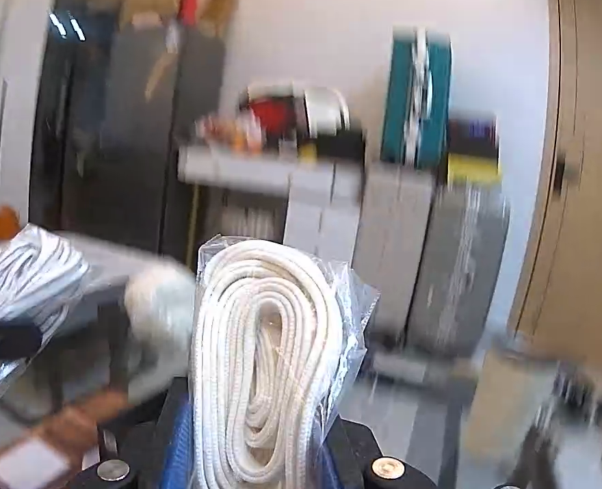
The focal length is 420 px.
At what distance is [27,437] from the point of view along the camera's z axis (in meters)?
0.287

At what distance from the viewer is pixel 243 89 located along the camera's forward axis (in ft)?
7.967

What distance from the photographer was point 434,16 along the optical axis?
6.528ft

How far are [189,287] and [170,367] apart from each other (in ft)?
0.450

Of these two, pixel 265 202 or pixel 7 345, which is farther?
pixel 265 202

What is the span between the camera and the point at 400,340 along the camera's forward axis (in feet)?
5.915

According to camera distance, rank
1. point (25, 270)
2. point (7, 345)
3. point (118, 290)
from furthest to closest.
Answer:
point (118, 290), point (25, 270), point (7, 345)

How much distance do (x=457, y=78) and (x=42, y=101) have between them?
2712 millimetres

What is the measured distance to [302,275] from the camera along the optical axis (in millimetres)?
118

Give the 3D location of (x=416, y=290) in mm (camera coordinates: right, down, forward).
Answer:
(501, 189, 1767)

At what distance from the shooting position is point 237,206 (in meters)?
2.306

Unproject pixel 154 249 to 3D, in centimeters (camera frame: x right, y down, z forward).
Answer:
(-78.0, 1.8, 216.5)

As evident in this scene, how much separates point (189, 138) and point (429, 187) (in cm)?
128.8

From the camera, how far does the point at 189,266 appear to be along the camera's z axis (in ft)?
7.606

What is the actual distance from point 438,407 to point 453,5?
7.258ft

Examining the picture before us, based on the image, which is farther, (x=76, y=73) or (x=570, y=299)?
(x=76, y=73)

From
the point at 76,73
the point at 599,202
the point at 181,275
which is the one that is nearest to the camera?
the point at 181,275

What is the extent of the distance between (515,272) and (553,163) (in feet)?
2.007

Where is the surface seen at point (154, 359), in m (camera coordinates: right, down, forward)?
(-0.187, 0.146, 0.502)

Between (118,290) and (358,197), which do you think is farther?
(358,197)

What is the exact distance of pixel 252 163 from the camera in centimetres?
195.7

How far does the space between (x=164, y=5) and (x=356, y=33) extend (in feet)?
4.321

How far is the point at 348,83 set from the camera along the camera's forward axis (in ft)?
7.265
